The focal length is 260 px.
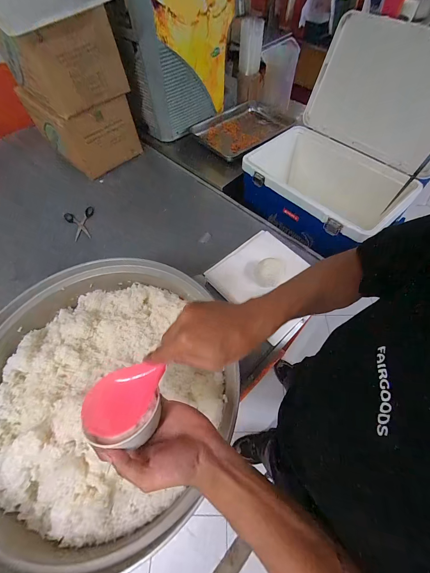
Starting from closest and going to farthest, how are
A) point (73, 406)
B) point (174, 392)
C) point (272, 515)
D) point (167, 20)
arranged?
point (272, 515) → point (73, 406) → point (174, 392) → point (167, 20)

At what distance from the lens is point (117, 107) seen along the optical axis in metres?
0.860

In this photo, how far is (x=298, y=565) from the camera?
0.275 meters

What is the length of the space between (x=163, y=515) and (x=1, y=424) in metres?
0.319

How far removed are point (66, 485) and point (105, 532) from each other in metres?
0.085

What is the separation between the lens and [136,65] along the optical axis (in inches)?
32.96

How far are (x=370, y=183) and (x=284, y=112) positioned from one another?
46.5cm

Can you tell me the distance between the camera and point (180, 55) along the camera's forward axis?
0.857 meters

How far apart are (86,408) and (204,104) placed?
115.5cm

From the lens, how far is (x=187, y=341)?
27.5cm

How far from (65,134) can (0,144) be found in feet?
1.773

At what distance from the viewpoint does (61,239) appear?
86.6 centimetres

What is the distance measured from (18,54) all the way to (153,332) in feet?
2.777

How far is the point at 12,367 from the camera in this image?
1.672ft

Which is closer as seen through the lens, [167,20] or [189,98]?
[167,20]

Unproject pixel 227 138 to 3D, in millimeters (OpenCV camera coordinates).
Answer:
(52, -620, 1041)

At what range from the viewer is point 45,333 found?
56.5 centimetres

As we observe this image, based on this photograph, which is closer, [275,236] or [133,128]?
[275,236]

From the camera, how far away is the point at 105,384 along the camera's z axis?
1.049 feet

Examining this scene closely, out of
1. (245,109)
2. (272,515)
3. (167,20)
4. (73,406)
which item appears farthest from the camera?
(245,109)

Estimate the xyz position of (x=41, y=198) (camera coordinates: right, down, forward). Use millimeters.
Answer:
(-636, -328, 949)

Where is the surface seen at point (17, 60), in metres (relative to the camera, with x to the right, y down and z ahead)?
(-0.559, -0.645, 0.716)

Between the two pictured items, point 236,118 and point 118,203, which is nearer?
point 118,203
